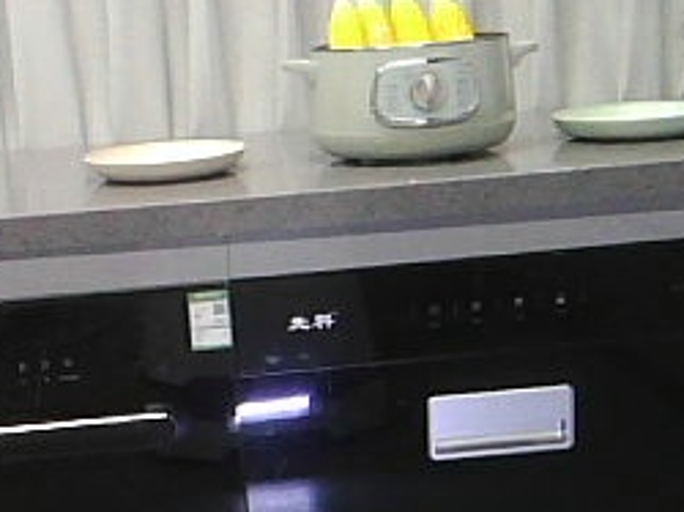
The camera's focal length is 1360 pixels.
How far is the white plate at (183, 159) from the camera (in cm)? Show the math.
Actual span: about 17.1 cm
Opposite edges: (91, 166), (239, 155)
Span in the image = sqrt((239 - 91)^2 + (166 - 155)^2) = 148 px
Depth = focal length * actual span / span in the image = 1360 * 17.1 / 148 = 157.1 cm
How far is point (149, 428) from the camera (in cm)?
146.8
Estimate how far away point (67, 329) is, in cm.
145.0
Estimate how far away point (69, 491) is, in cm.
149.1
